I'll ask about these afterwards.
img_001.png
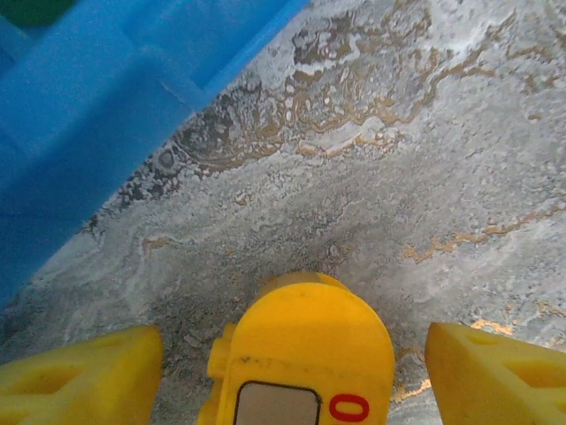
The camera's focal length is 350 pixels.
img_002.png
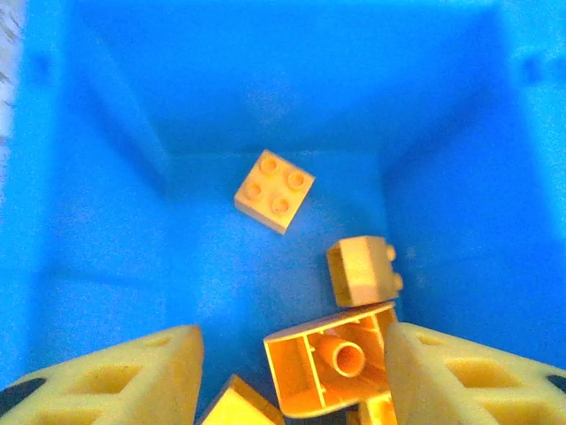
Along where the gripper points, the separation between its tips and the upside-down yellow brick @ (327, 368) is 4.1 centimeters.
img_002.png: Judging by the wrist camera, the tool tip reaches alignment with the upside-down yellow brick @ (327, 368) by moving down.
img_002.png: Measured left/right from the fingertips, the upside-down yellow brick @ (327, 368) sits 1.6 centimeters right.
